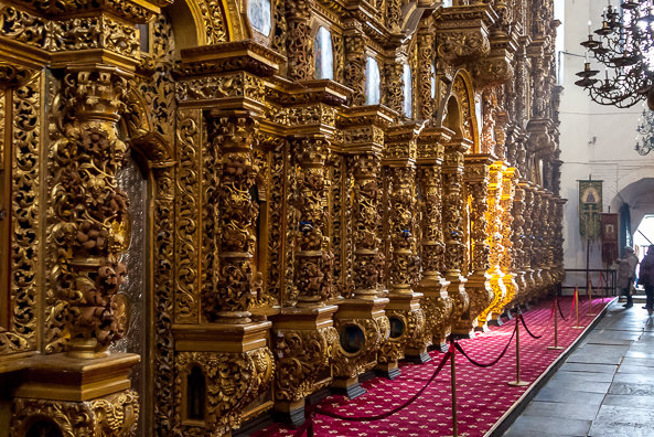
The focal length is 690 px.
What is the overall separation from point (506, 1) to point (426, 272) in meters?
7.33

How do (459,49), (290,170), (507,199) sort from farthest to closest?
(507,199), (459,49), (290,170)

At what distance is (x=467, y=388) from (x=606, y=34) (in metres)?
6.97

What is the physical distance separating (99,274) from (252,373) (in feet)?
6.29

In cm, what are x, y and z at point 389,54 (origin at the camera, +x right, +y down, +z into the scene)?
(90, -230, 975)

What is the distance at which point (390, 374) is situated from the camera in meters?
9.44

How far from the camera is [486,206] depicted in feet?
47.3

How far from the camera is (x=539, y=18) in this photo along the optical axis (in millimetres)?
21374

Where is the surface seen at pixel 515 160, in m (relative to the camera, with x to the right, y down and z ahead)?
(4.88, -1.50, 17.60)

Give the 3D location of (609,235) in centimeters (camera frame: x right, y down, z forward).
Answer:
(1066, 64, 2540)

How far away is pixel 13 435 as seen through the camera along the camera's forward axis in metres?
4.17

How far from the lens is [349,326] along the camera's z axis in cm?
826

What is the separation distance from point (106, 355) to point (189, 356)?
1.53m

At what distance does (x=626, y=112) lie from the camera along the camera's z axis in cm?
2624

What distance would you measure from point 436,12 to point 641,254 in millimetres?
22285

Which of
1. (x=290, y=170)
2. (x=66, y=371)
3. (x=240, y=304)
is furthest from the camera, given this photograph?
(x=290, y=170)

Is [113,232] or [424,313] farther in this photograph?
[424,313]

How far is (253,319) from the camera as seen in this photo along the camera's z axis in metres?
5.96

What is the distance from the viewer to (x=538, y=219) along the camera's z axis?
67.2 feet

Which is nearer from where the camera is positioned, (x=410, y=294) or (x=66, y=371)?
(x=66, y=371)

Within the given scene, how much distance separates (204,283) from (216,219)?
54cm

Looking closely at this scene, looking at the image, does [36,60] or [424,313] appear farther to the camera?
[424,313]

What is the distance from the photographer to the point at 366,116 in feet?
27.3
